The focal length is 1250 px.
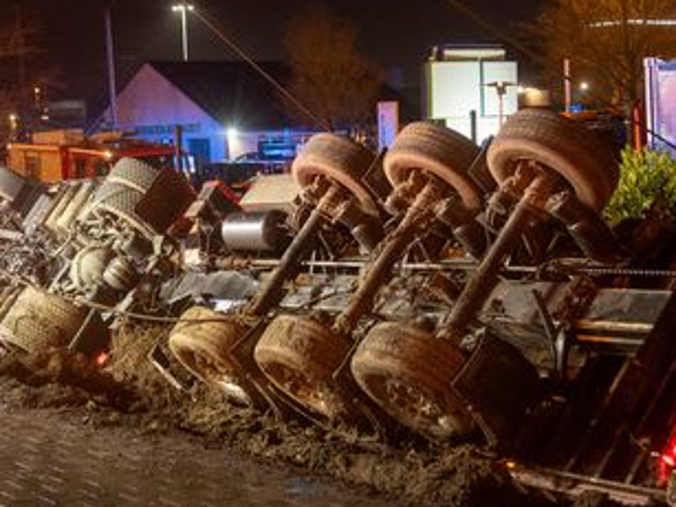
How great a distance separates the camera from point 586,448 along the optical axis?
664 cm

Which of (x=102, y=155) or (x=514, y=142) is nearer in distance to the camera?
(x=514, y=142)

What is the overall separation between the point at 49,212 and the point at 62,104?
2255 inches

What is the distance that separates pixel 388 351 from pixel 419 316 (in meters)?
1.22

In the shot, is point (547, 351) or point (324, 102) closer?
point (547, 351)

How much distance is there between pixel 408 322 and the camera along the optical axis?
7450 mm

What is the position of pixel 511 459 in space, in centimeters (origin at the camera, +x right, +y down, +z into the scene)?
(97, 114, 694)

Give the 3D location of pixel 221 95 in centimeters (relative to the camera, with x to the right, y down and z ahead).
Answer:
(-636, -856, 6807)

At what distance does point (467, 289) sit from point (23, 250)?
6.59m

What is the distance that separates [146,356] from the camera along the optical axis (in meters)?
10.4

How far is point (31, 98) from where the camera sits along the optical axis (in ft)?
206

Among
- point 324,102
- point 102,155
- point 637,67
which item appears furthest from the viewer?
point 324,102

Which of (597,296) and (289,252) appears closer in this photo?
(597,296)

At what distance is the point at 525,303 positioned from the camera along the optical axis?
759 centimetres

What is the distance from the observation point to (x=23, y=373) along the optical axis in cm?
1103

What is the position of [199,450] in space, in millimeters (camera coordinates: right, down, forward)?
(-936, 1330, 8395)

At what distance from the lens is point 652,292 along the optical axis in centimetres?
696

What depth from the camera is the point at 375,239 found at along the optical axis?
8985mm

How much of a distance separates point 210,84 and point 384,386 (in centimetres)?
6334

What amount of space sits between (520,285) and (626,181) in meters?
1.92

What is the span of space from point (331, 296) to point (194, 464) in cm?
164

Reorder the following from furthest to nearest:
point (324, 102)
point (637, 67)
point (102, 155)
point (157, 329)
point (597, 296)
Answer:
point (324, 102)
point (637, 67)
point (102, 155)
point (157, 329)
point (597, 296)

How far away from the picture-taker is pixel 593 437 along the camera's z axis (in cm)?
662
